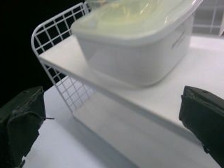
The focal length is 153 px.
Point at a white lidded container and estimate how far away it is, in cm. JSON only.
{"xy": [136, 45], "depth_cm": 12.8}
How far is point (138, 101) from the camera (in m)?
0.15
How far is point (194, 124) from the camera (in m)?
0.08
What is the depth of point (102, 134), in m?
0.35
